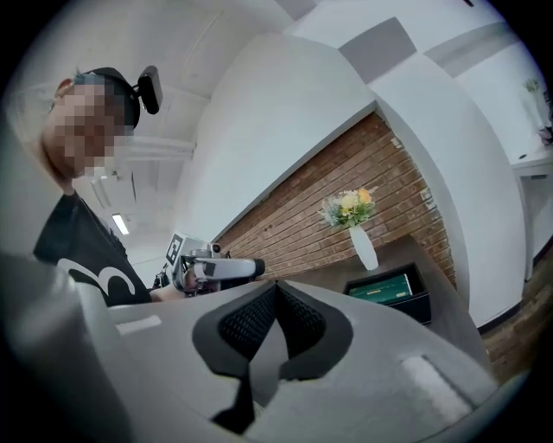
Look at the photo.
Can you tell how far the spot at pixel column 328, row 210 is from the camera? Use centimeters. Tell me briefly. The spot at pixel column 328, row 210 appears at a camera distance of 54 cm.
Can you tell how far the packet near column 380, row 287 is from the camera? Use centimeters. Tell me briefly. The packet near column 380, row 287 appears at a camera distance of 24 cm.
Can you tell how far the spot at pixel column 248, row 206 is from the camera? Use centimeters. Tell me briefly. The spot at pixel column 248, row 206 appears at a camera distance of 106 cm.
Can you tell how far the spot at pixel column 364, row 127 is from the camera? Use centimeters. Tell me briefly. The spot at pixel column 364, row 127 appears at a camera distance of 56 cm.
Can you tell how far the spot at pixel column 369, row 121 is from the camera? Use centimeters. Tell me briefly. The spot at pixel column 369, row 121 appears at a camera distance of 53 cm.
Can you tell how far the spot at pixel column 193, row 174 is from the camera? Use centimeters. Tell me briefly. The spot at pixel column 193, row 174 appears at a camera distance of 172 cm.
